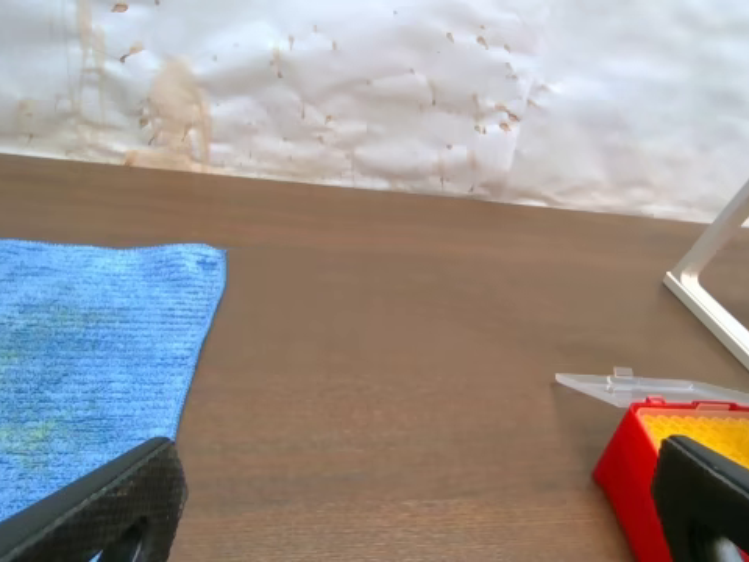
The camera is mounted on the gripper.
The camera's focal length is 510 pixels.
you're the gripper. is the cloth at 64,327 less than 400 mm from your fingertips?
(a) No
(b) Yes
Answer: b
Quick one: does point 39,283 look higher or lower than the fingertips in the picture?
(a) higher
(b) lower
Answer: a
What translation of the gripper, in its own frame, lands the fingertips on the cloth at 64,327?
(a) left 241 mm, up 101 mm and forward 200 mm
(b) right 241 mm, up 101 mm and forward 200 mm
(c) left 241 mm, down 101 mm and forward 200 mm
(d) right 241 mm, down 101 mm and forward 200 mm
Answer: c
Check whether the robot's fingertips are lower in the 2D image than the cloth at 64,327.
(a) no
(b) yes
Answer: b
